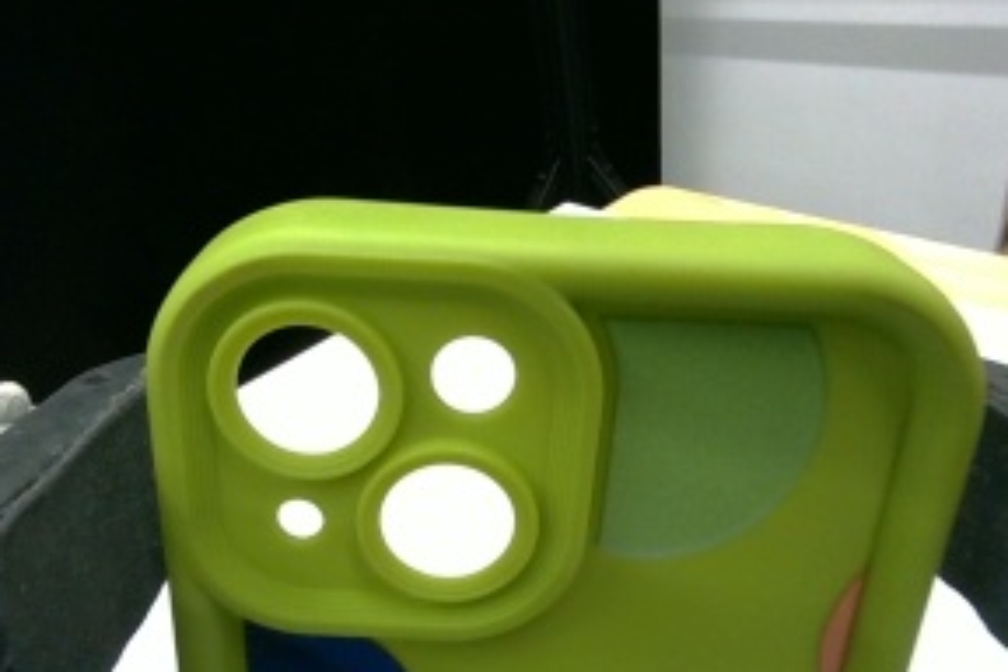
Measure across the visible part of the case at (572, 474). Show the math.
Actual size ≈ 7.8 cm
Edge pixels: (155, 474), (967, 474)
Size in pixels = 967 − 155 = 812 px
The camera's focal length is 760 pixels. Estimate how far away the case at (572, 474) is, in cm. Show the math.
Depth = focal length × actual size ÷ size in pixels = 760 × 7.8 ÷ 812 = 7.3 cm
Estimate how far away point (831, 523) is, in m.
0.074
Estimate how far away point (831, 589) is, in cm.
7.6
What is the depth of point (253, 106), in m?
1.120
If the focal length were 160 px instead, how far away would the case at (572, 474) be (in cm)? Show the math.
Depth = focal length × actual size ÷ size in pixels = 160 × 7.8 ÷ 812 = 1.5 cm
